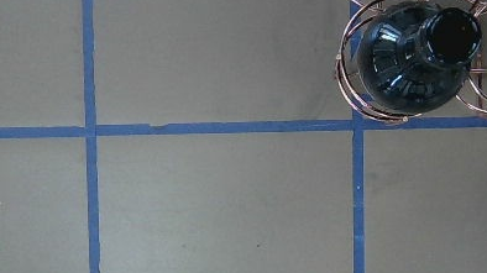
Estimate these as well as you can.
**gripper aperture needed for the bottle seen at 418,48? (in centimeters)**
6.9

